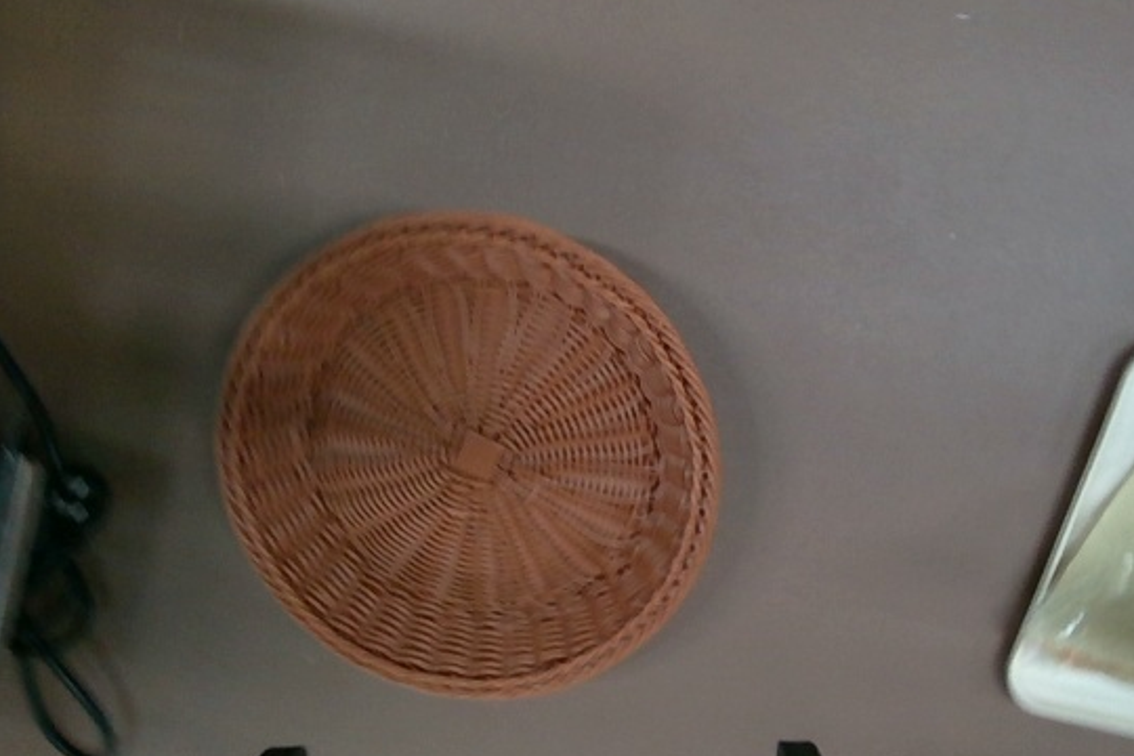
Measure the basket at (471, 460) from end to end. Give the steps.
Actual size ≈ 28.9 cm
Edges: (219, 455), (717, 455)
Size in pixels = 717 - 219 = 498 px
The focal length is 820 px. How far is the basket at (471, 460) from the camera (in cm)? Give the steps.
Distance = focal length × actual size / size in pixels = 820 × 28.9 / 498 = 47.6 cm
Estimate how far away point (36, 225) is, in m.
0.491
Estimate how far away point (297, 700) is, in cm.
56.6
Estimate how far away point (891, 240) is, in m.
0.487
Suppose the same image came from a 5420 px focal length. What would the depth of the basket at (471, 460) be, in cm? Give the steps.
Distance = focal length × actual size / size in pixels = 5420 × 28.9 / 498 = 314.5 cm
